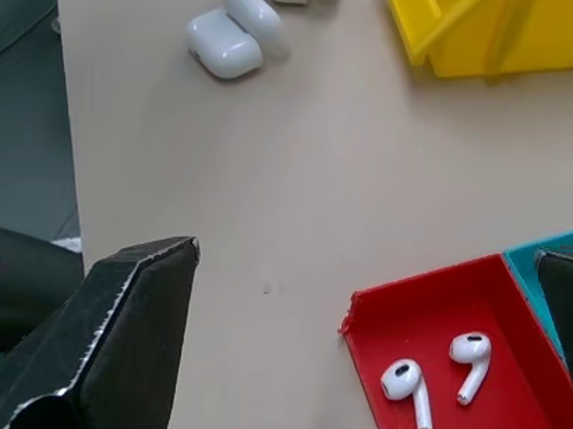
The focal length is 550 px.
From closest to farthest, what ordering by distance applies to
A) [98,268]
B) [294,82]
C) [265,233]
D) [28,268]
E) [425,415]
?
[98,268]
[425,415]
[265,233]
[294,82]
[28,268]

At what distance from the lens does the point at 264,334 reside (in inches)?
9.57

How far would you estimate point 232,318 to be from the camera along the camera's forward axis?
0.248m

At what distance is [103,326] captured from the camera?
0.065 metres

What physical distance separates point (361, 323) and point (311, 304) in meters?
0.025

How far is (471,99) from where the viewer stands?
0.332 m

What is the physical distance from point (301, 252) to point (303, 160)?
60 mm

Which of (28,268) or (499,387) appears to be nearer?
(499,387)

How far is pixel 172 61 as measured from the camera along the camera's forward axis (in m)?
0.346

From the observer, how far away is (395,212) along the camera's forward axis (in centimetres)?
28.3

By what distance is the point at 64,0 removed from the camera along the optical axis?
0.378 metres

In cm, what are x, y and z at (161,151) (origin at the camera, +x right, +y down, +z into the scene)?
(-6.7, -3.4, 30.5)

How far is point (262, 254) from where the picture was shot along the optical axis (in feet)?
0.880

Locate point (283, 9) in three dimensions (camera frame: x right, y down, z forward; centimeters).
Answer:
(-0.1, -14.1, 38.0)

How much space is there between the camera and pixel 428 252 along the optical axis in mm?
269

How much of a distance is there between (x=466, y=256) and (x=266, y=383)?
116 millimetres

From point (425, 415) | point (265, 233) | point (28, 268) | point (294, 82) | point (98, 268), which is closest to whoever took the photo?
point (98, 268)

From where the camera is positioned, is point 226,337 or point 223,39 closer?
point 226,337

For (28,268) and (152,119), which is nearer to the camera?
(152,119)

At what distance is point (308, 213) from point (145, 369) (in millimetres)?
214

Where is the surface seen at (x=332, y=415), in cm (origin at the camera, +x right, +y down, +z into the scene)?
(1.9, 8.3, 22.2)

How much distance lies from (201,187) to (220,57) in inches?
3.37

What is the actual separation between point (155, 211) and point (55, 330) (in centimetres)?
22.1
